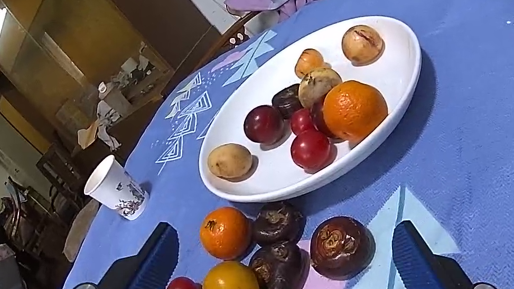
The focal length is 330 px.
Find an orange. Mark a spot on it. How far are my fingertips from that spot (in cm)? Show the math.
Where the fingertips would meet: at (289, 229), depth ≈ 12.9 cm
Orange: at (353, 107), depth ≈ 21.9 cm
Forward = object depth − fingertip depth = 21.9 − 12.9 = 9.0 cm
Right of the fingertips ≈ 4.5 cm
Down from the fingertips ≈ -5.9 cm
Total distance = √(forward² + right² + down²) = √(9.0² + 4.5² + (-5.9)²) = 11.7 cm
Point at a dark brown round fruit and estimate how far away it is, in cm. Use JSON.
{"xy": [277, 264], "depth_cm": 21.1}
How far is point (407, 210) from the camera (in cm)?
20.5
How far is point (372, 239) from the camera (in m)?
0.206
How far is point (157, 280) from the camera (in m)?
0.091
